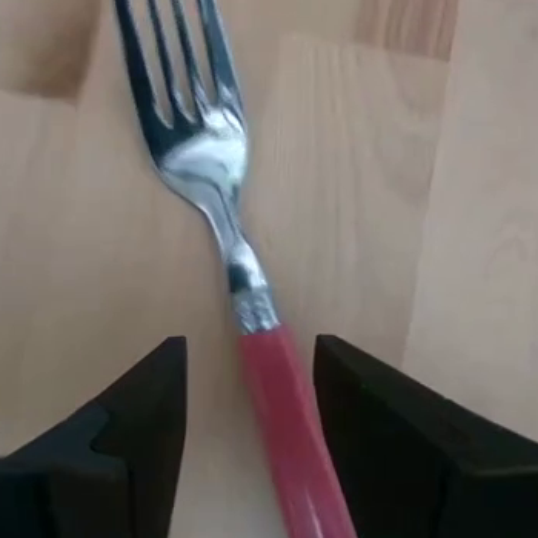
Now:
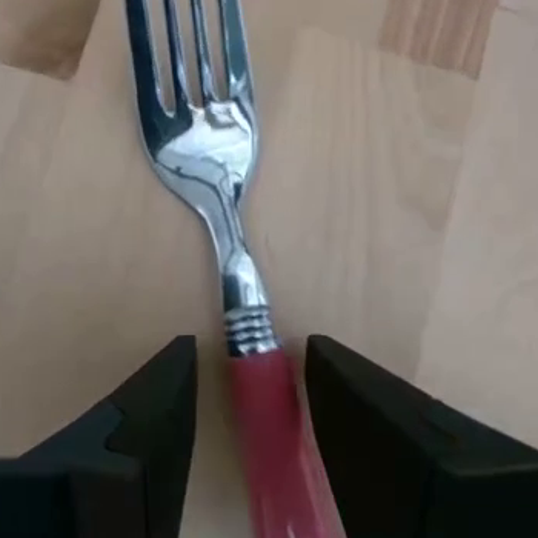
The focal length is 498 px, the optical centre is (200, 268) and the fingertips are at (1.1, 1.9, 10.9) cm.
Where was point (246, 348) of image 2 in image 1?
[252, 326]
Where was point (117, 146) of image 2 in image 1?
[124, 157]
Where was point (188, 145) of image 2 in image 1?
[187, 150]
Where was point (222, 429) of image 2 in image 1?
[235, 400]
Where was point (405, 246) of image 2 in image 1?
[390, 223]
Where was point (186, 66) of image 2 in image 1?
[179, 81]
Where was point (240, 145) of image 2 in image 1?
[235, 146]
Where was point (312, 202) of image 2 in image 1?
[303, 191]
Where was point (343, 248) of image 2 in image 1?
[334, 230]
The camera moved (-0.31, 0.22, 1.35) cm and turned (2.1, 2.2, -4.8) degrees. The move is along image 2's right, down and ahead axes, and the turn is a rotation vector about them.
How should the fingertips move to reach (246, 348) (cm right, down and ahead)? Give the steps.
In image 1: (252, 326)
Lens distortion: small
Corrected for the turn = (252, 326) rotated by (-2.1, -2.2, 4.8) degrees = (227, 348)
Parallax in x = 227 − 246 = -19 px
Pixels from centre = 227 − 200 = 27 px
Depth = (focal length × move right − pixels from centre × move ahead) ÷ parallax = (498 × (-0.31) − 27 × 1.35) ÷ (-19) = (-154.38 − 36.45) ÷ (-19) = -190.83 ÷ (-19) = 10.0 cm
Right of the camera = (x − centre x) × depth ÷ focal length = (246 − 200) × 10.0 ÷ 498 = 0.9 cm
Down from the camera = (y − centre y) × depth ÷ focal length = (348 − 268) × 10.0 ÷ 498 = 1.6 cm
From the fingertips = (right, down, depth) − fingertips = (0.9, 1.6, 10.0) − (1.1, 1.9, 10.9) = (-0.2, -0.3, -0.9) cm
Between the fingers? yes
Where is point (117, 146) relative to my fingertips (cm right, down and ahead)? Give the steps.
In image 1: (124, 157)
Lens distortion: small
Corrected for the turn = (124, 157) rotated by (-2.1, -2.2, 4.8) degrees = (114, 169)
Parallax in y = 169 − 146 = 23 px
Pixels from centre = 169 − 268 = -99 px
Depth = (focal length × move down − pixels from centre × move ahead) ÷ parallax = (498 × 0.22 − (-99) × 1.35) ÷ 23 = (109.56 − (-133.65)) ÷ 23 = 243.21 ÷ 23 = 10.6 cm
Right of the camera = (x − centre x) × depth ÷ focal length = (117 − 200) × 10.6 ÷ 498 = -1.8 cm
Down from the camera = (y − centre y) × depth ÷ focal length = (146 − 268) × 10.6 ÷ 498 = -2.6 cm
From the fingertips = (right, down, depth) − fingertips = (-1.8, -2.6, 10.6) − (1.1, 1.9, 10.9) = (-2.9, -4.5, -0.3) cm
Between the fingers? no
